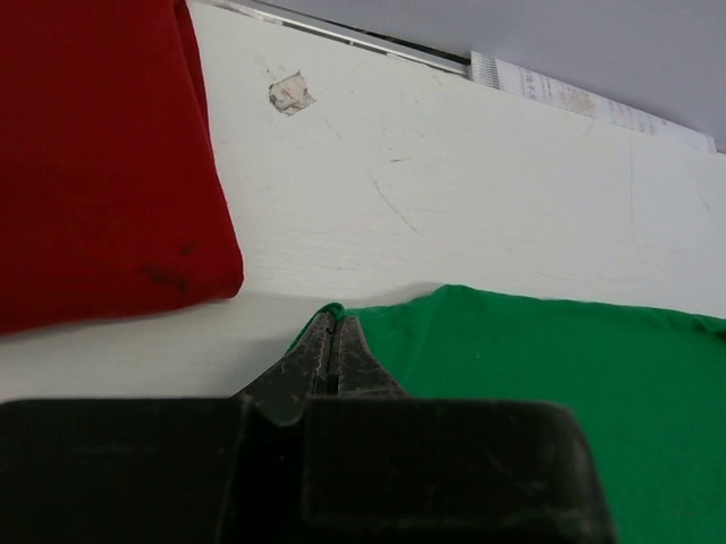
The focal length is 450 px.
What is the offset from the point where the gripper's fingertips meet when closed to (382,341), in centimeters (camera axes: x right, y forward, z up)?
(1.8, 5.7, -1.4)

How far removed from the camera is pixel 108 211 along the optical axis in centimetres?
15.7

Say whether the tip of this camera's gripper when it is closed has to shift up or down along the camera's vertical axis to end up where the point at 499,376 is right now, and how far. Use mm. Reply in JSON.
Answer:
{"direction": "down", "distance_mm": 35}

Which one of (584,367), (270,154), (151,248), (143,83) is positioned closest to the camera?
(151,248)

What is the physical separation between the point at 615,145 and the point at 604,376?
0.211 metres

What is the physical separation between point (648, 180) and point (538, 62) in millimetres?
135

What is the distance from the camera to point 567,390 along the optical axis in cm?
24.5

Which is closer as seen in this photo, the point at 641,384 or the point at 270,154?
the point at 270,154

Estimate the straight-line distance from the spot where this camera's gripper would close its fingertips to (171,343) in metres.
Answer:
0.073

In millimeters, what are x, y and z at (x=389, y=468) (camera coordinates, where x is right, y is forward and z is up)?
(2, 31, -14)

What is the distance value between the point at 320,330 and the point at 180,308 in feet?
0.271

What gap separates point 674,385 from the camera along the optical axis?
0.280m

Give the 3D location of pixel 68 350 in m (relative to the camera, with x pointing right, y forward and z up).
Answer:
(-0.104, 0.161, -0.027)

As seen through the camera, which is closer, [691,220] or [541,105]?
[541,105]

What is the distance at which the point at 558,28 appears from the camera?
1.116ft

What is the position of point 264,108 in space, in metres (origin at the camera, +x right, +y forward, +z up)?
(-0.047, 0.235, 0.089)

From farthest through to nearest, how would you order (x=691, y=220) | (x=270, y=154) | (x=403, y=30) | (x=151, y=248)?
(x=691, y=220) > (x=403, y=30) > (x=270, y=154) > (x=151, y=248)

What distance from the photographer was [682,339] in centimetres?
30.0

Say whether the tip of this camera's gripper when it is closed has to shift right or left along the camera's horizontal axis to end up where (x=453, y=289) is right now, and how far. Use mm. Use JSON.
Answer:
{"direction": "right", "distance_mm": 58}

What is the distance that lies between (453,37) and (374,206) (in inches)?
7.32

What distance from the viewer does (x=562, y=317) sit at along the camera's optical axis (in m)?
0.262

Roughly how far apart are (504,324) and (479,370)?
0.033 metres

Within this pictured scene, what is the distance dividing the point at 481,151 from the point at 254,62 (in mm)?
152

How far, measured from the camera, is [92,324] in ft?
0.548

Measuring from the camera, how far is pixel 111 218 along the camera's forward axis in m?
0.157

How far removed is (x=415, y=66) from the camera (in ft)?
0.975

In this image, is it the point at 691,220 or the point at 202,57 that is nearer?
the point at 202,57
